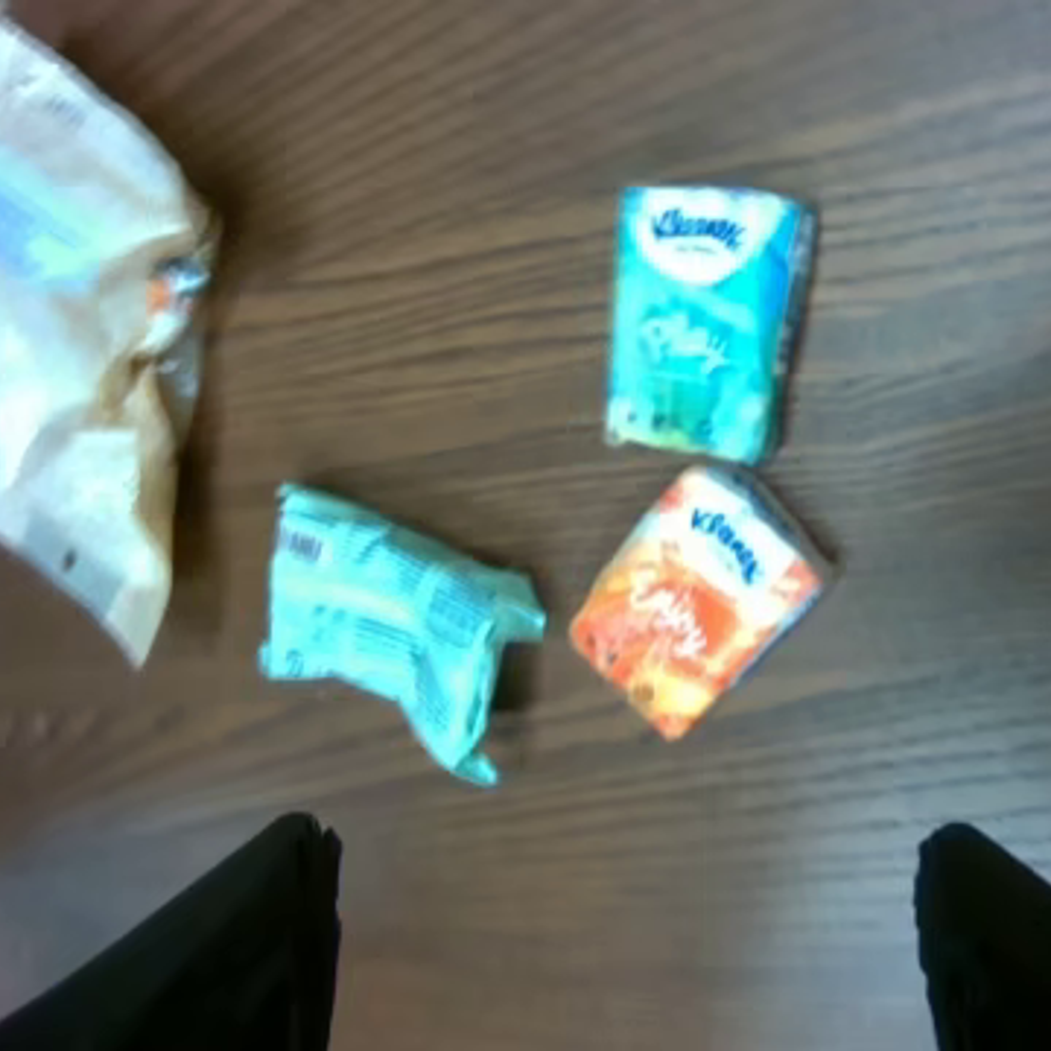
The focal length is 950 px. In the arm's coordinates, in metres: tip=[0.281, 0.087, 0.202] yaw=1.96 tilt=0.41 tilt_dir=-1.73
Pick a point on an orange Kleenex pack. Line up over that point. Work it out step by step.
Orange Kleenex pack: pixel (707, 585)
Spot straight below the gripper: (894, 498)
Offset right in the image ≈ -0.051 m
Offset up in the image ≈ -0.026 m
Image right, in the arm's axes = (cos(yaw), sin(yaw)) = (cos(1.96), sin(1.96)) = (-0.379, 0.925)
Image up, in the arm's axes = (-sin(yaw), cos(yaw)) = (-0.925, -0.379)
Move = offset right × image right + offset up × image up = -0.051 × (-0.379, 0.925) + (-0.026) × (-0.925, -0.379) = (0.043, -0.037) m
Goal = tip + move = (0.281, 0.087) + (0.043, -0.037) = (0.324, 0.050) m
Length of the move = √(0.043² + (-0.037)²) = 0.057 m
Lined up to begin with (within 0.02 m)? 0.057 ≥ 0.02, so no
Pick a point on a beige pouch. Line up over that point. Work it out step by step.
Beige pouch: pixel (65, 217)
Spot straight below the gripper: (894, 498)
Offset right in the image ≈ -0.264 m
Offset up in the image ≈ 0.083 m
Image right, in the arm's axes = (cos(yaw), sin(yaw)) = (cos(1.96), sin(1.96)) = (-0.379, 0.925)
Image up, in the arm's axes = (-sin(yaw), cos(yaw)) = (-0.925, -0.379)
Move = offset right × image right + offset up × image up = -0.264 × (-0.379, 0.925) + 0.083 × (-0.925, -0.379) = (0.023, -0.276) m
Goal = tip + move = (0.281, 0.087) + (0.023, -0.276) = (0.304, -0.189) m
Length of the move = √(0.023² + (-0.276)²) = 0.277 m
Lined up to begin with (within 0.02 m)? 0.277 ≥ 0.02, so no
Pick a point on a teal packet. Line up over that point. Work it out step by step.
Teal packet: pixel (713, 243)
Spot straight below the gripper: (894, 498)
Offset right in the image ≈ -0.051 m
Offset up in the image ≈ 0.073 m
Image right, in the arm's axes = (cos(yaw), sin(yaw)) = (cos(1.96), sin(1.96)) = (-0.379, 0.925)
Image up, in the arm's axes = (-sin(yaw), cos(yaw)) = (-0.925, -0.379)
Move = offset right × image right + offset up × image up = -0.051 × (-0.379, 0.925) + 0.073 × (-0.925, -0.379) = (-0.048, -0.075) m
Goal = tip + move = (0.281, 0.087) + (-0.048, -0.075) = (0.233, 0.012) m
Length of the move = √((-0.048)² + (-0.075)²) = 0.089 m
Lined up to begin with (within 0.02 m)? 0.089 ≥ 0.02, so no
